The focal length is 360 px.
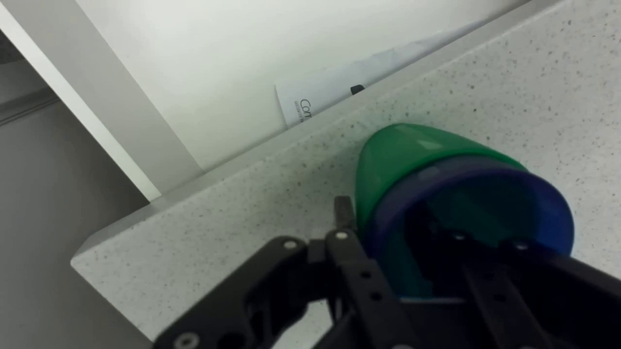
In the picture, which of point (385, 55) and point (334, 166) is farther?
point (385, 55)

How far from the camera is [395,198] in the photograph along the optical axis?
13.2cm

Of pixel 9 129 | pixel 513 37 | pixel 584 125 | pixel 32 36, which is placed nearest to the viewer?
pixel 513 37

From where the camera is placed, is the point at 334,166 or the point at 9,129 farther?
the point at 9,129

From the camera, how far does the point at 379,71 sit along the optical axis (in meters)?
0.350

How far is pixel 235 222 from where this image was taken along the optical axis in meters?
0.232

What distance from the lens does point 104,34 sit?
33.5 cm

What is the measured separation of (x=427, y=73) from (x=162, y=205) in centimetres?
18.6

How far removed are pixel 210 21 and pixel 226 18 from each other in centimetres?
1.6

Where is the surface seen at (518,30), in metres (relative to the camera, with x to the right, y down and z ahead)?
(0.111, -0.079, 0.192)

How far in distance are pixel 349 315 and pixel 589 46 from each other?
20.9cm

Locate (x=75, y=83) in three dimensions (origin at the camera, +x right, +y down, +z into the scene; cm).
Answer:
(-17.7, -7.0, 26.6)

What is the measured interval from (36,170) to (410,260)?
0.353 metres

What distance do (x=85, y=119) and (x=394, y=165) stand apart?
244 mm

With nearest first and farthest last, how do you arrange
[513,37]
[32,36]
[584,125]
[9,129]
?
1. [513,37]
2. [584,125]
3. [32,36]
4. [9,129]

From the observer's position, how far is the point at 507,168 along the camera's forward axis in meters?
0.123

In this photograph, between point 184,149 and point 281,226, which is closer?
point 281,226

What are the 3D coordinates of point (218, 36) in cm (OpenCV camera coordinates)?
(-9.0, -13.3, 33.8)

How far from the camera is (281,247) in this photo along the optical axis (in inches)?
4.62

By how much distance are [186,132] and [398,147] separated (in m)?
0.277

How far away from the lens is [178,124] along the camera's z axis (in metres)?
0.373

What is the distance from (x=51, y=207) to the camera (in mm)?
336

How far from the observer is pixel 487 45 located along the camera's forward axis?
0.638ft
